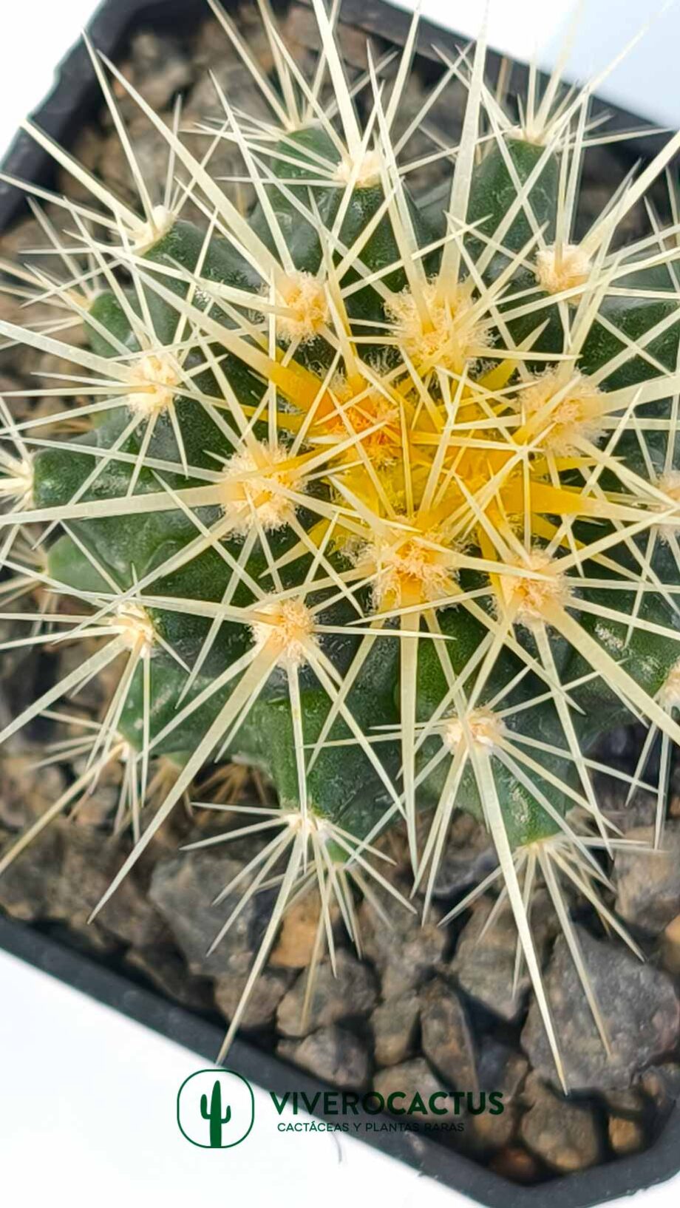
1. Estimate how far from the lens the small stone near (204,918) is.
About 13.9 cm
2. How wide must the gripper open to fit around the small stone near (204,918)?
About 1.0 cm
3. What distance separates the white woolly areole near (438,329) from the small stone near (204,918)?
About 6.5 cm
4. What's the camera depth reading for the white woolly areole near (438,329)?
About 10.1 cm
